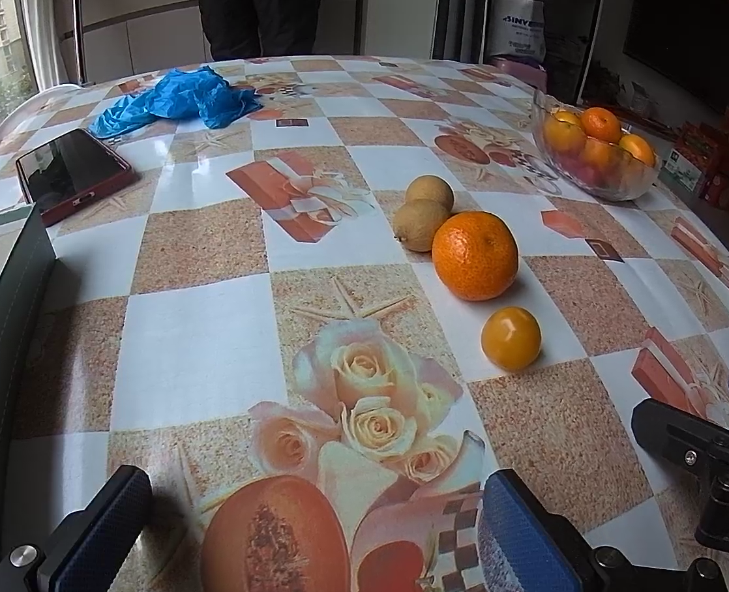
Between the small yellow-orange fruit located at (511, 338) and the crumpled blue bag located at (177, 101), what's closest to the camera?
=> The small yellow-orange fruit
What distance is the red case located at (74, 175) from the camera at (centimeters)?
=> Roughly 21.9 centimeters
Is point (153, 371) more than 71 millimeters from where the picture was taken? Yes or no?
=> Yes
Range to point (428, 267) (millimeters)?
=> Roughly 185 millimeters
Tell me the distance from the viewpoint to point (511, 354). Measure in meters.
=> Roughly 0.137 meters
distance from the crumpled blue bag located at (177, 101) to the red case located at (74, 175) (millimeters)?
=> Roughly 114 millimeters
